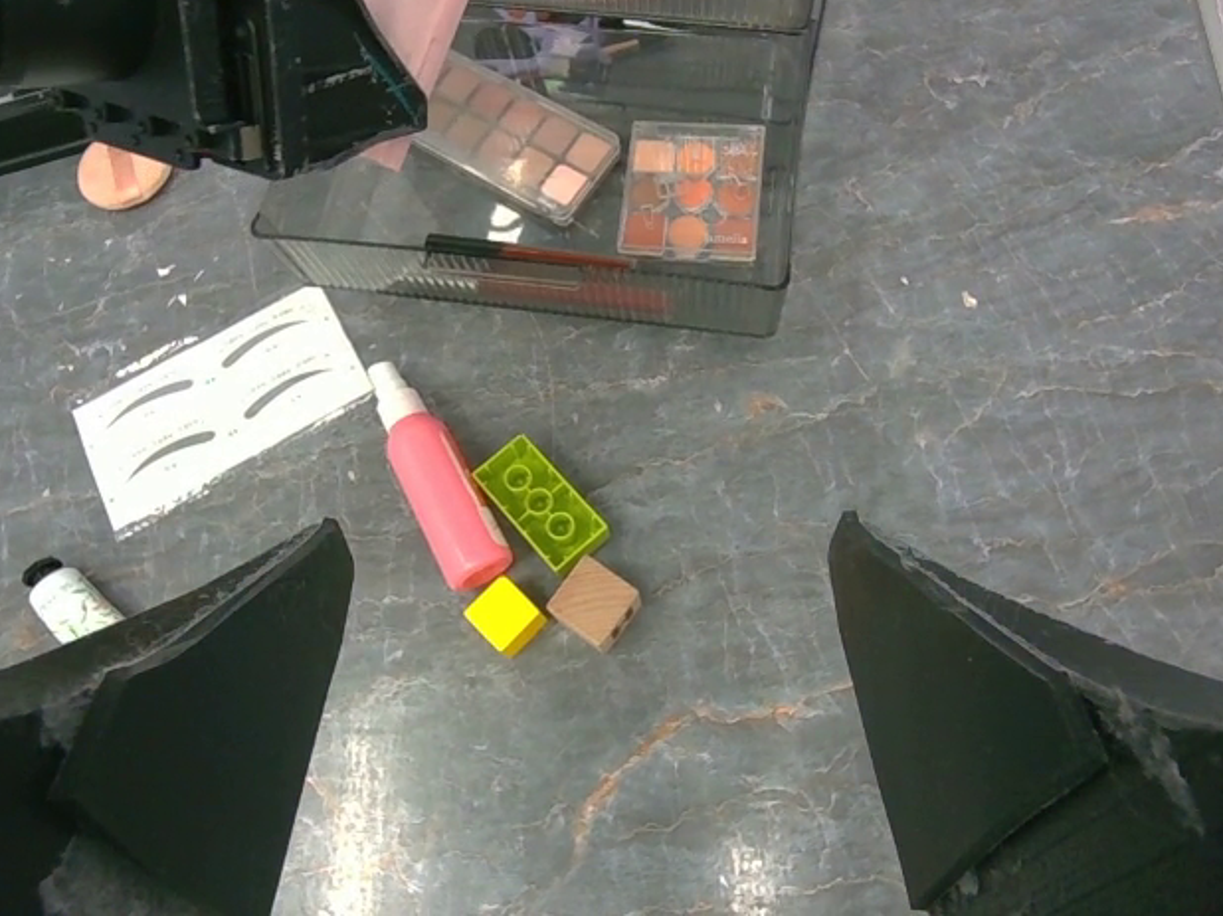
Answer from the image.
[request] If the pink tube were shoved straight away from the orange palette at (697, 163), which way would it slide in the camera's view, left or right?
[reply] Left
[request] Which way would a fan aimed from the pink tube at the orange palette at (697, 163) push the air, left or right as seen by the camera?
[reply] Right
